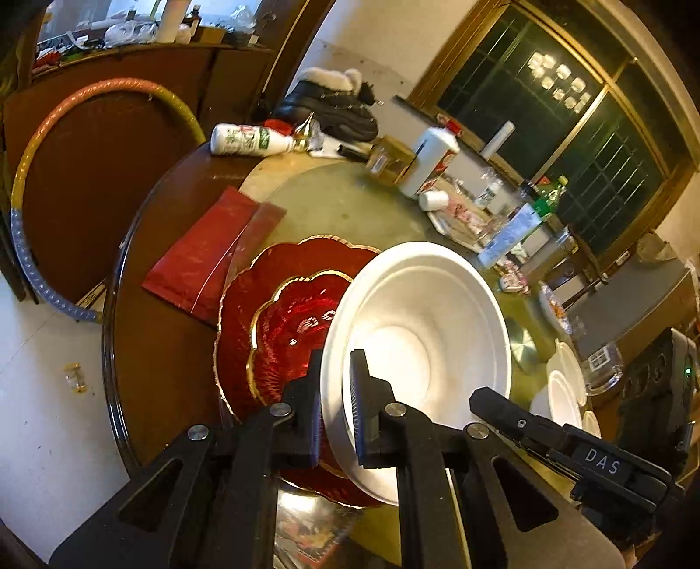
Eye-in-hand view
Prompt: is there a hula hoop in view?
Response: Yes, a multicolored hoop is leaning on the left side.

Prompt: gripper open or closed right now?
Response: It's partly open, with the rim of a white bowl between the fingers.

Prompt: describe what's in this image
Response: A black two-finger gripper is at a white bowl over red gold-rimmed dishes on a cluttered round table, with bottles, a dark shoe, and a window behind.

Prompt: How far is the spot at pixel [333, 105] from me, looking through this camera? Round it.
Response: Roughly 50 cm

